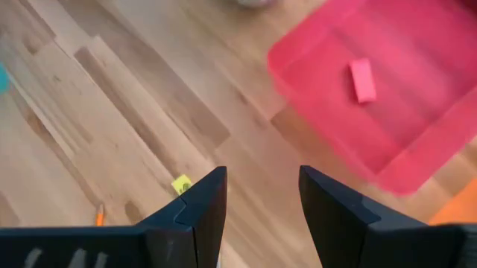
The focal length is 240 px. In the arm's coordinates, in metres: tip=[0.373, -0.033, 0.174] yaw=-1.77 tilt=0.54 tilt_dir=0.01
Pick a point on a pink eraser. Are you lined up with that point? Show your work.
Pink eraser: at (362, 80)
Where the gripper would land: (270, 175)
Gap right in the image: about 0.111 m
Gap up in the image: about 0.111 m
Image right, in the arm's axes = (cos(yaw), sin(yaw)) = (cos(-1.77), sin(-1.77)) = (-0.198, -0.980)
Image up, in the arm's axes = (-sin(yaw), cos(yaw)) = (0.980, -0.198)
Move = gap right * image right + gap up * image up = 0.111 * (-0.198, -0.980) + 0.111 * (0.980, -0.198) = (0.087, -0.131) m
Target = tip + move = (0.373, -0.033) + (0.087, -0.131) = (0.460, -0.164) m
Distance to move = sqrt(0.087^2 + (-0.131)^2) = 0.157 m
Lined up (within 0.02 m)? 0.157 >= 0.02, so no
